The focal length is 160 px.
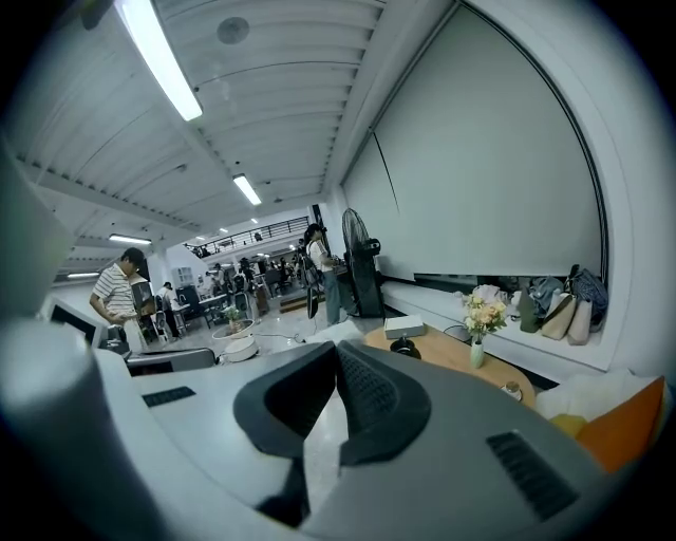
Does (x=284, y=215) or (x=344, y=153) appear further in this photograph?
(x=284, y=215)

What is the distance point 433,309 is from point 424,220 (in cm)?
89.4

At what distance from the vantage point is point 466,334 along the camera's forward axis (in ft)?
3.434

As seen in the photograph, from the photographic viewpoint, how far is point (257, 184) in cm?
283.6

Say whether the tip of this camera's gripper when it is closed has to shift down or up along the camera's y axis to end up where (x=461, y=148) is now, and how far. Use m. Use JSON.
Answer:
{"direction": "up", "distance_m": 0.953}

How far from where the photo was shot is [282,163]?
2.474 m

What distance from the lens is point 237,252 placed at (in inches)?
182.35

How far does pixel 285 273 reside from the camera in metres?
4.822

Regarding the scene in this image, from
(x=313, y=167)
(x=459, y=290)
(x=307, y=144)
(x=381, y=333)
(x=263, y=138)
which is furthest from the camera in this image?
(x=313, y=167)

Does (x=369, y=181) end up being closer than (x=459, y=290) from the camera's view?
No

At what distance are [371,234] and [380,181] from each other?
0.943 meters

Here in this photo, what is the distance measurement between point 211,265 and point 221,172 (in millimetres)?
4071

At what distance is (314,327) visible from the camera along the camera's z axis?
2.528 meters

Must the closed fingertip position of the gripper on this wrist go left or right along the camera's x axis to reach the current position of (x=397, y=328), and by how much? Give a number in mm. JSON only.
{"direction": "right", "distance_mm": 355}

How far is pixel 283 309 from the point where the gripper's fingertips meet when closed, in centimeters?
401.6

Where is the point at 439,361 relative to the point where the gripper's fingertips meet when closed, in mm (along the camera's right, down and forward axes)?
(473, 385, 523)

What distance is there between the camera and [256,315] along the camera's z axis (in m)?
3.357

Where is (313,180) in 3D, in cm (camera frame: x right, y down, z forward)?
(-67.8, -214.0, 349.3)

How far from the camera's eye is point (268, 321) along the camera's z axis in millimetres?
3236

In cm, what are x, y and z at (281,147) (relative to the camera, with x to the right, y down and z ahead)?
(-94.0, -191.5, 205.8)

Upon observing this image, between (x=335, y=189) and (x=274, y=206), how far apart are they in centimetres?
177.0

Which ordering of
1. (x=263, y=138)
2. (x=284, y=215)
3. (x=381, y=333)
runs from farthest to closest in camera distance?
(x=284, y=215) > (x=263, y=138) > (x=381, y=333)

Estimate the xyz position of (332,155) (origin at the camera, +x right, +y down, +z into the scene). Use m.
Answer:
(-0.176, -2.128, 2.616)

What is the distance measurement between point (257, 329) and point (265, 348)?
1.006 m

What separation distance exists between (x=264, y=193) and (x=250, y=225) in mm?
1764

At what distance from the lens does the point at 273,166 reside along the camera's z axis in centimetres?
247.4

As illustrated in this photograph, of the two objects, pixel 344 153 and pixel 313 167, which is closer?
pixel 344 153
